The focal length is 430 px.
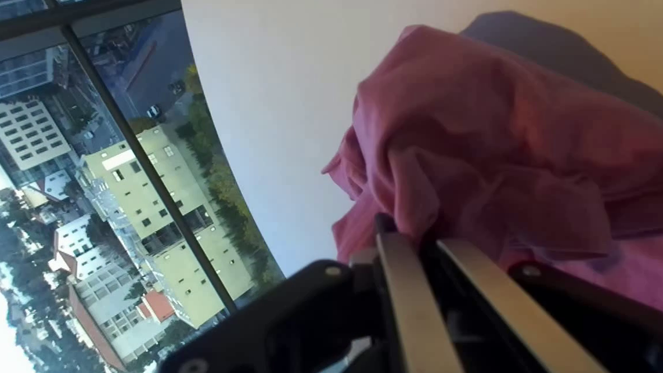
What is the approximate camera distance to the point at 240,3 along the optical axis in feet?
1.137

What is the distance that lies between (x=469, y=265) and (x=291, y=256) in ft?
1.470

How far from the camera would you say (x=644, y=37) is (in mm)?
162

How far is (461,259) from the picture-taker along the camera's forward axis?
4.54 inches

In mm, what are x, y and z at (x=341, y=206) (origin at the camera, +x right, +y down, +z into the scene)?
(9, 18, 388)

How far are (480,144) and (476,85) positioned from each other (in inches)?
0.83

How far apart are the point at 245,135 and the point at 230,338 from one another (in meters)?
0.390

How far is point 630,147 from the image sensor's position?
148mm

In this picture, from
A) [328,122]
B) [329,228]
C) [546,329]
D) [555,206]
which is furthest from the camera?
[329,228]

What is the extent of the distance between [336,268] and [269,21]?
0.267 meters

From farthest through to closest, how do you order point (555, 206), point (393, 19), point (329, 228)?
point (329, 228)
point (393, 19)
point (555, 206)

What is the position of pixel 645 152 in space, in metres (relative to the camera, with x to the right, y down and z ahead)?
(0.107, -0.012, 0.147)

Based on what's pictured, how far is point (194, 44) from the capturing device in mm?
449

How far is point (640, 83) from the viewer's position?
171mm

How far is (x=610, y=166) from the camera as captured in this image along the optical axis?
0.495 feet

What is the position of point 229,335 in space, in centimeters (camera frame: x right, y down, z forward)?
(-2.2, 3.2, 9.0)

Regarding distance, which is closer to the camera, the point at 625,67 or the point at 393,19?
the point at 625,67

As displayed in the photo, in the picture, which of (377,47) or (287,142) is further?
(287,142)

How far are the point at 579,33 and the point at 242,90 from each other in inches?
12.03

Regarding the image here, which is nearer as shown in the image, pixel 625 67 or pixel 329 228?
pixel 625 67

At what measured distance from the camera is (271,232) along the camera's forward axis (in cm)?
55.5

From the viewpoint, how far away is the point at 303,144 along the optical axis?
38.3cm
